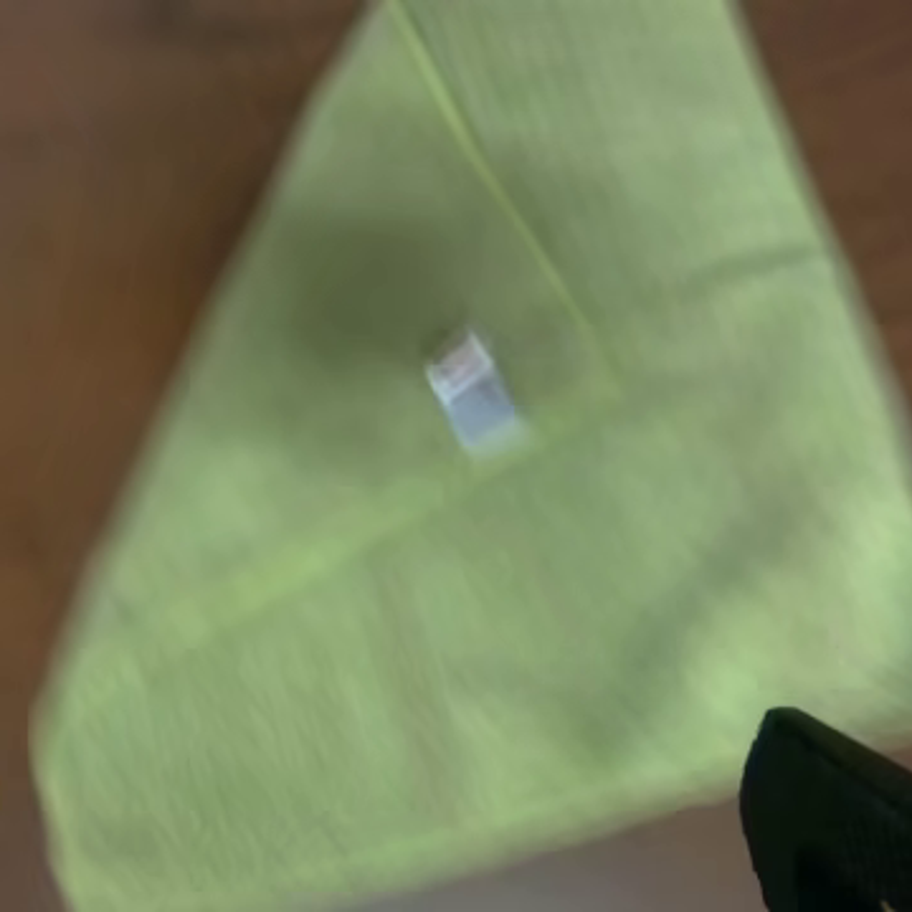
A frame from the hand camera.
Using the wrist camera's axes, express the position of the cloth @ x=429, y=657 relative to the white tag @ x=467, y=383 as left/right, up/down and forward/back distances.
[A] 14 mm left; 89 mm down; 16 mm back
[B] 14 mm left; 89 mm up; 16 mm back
[A] 14 mm left; 89 mm down; 16 mm back
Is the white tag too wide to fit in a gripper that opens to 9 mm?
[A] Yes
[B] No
[A] Yes
